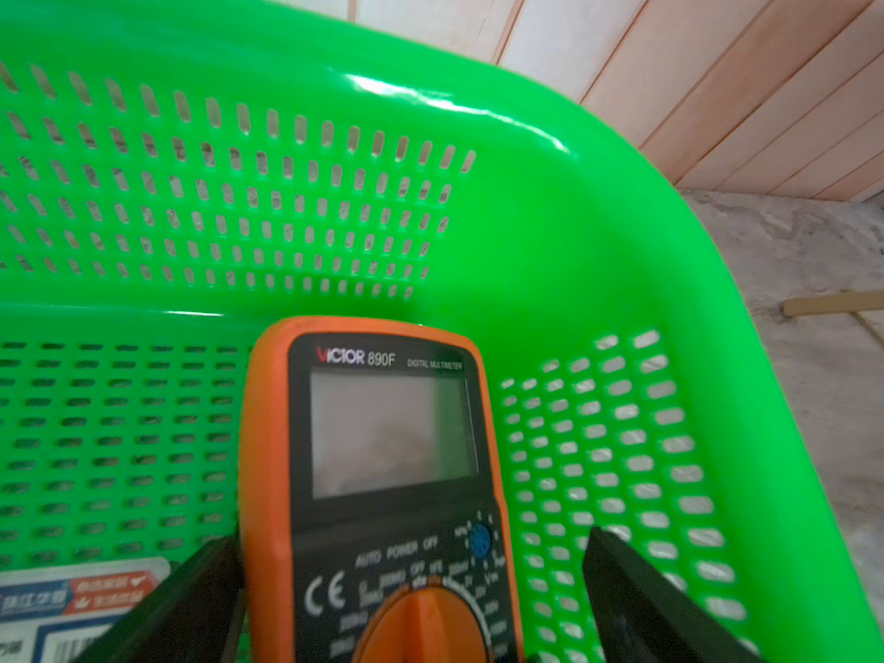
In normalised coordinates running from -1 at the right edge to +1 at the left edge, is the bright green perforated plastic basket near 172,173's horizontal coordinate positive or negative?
positive

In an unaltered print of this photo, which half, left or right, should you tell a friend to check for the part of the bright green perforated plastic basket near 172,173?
left

